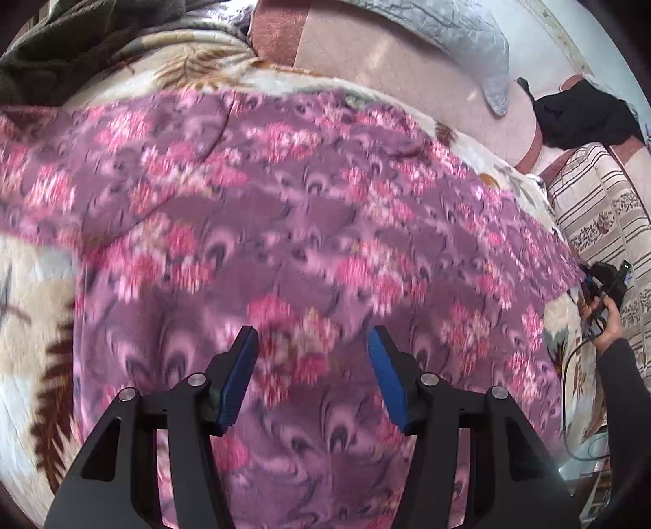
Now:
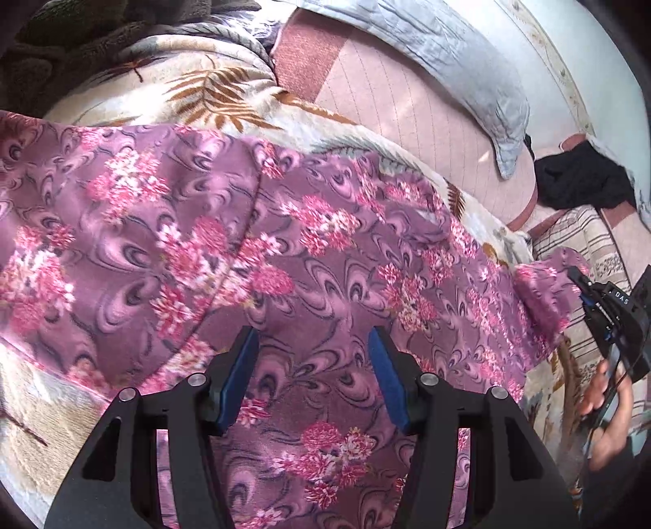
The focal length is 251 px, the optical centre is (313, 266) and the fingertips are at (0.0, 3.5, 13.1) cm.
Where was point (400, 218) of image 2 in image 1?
[367, 134]
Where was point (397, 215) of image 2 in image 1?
[363, 132]
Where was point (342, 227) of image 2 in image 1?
[303, 141]
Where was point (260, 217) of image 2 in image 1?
[226, 139]
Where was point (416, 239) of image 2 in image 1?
[385, 151]
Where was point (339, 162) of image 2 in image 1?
[301, 97]
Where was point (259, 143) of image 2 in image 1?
[228, 92]
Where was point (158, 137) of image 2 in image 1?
[146, 101]
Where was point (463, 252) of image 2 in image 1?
[451, 172]
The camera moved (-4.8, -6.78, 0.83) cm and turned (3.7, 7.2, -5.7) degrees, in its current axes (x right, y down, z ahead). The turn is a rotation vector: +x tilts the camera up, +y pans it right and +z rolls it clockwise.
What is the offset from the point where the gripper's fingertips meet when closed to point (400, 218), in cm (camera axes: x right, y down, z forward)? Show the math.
In image 1: (367, 134)
Lens distortion: too large to triangulate
Depth by eye ≈ 23.1 cm
Right of the camera ≈ 8.6 cm
Down from the camera ≈ -4.6 cm
Offset = (right, down, depth) - fingertips = (8.6, -4.6, 23.1) - (0.0, 3.5, 13.1) = (8.6, -8.1, 10.0) cm
Between the fingers? no
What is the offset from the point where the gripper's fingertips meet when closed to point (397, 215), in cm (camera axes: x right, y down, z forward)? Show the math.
In image 1: (363, 132)
Lens distortion: too large to triangulate
Depth by eye ≈ 23.2 cm
Right of the camera ≈ 8.3 cm
Down from the camera ≈ -5.0 cm
Offset = (right, down, depth) - fingertips = (8.3, -5.0, 23.2) - (0.0, 3.5, 13.1) = (8.3, -8.5, 10.1) cm
Between the fingers? no
